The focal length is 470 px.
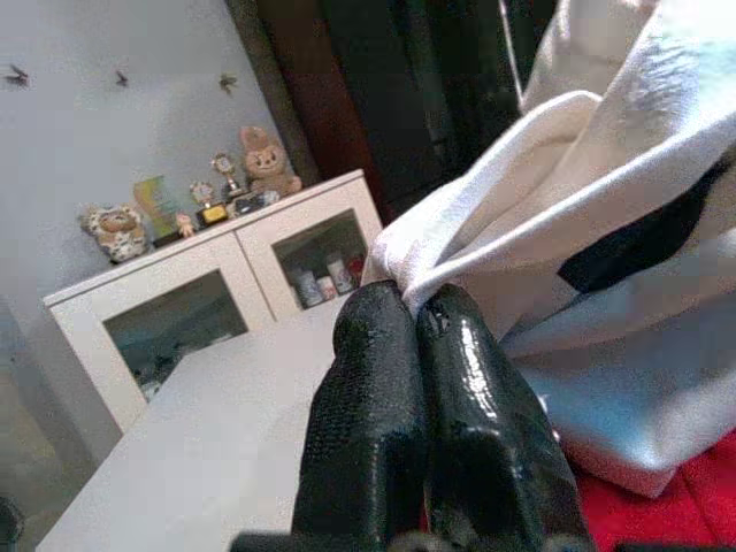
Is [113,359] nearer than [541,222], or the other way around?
[541,222]

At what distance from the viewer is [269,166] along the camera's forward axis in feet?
4.454

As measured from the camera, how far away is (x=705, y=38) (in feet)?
0.239

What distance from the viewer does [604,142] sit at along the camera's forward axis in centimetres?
7.8

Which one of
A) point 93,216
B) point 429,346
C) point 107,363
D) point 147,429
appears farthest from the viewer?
point 93,216

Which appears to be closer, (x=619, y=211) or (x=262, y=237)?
(x=619, y=211)

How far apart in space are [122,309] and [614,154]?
3.218 ft

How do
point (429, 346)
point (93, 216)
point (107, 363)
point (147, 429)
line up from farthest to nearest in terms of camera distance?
1. point (93, 216)
2. point (107, 363)
3. point (147, 429)
4. point (429, 346)

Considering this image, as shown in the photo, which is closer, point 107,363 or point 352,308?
point 352,308

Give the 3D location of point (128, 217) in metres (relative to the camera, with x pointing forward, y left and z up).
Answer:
(1.202, 0.633, 0.155)

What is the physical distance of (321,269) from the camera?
124.5cm

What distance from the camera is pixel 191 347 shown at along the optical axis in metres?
0.985

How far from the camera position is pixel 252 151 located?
135.2 centimetres

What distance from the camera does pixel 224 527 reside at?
33.7 centimetres

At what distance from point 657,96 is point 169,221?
4.217ft

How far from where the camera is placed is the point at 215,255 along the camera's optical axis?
0.999 meters

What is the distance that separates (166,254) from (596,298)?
96.3cm

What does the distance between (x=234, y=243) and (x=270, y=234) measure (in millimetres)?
89

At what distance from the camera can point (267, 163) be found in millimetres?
1355

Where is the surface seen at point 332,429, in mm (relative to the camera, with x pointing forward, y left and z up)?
(61, 5, -20)

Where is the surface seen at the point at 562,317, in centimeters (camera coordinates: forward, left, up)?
(11.2, -4.6, -1.0)

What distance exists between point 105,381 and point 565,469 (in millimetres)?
1004

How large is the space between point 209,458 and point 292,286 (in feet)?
2.476
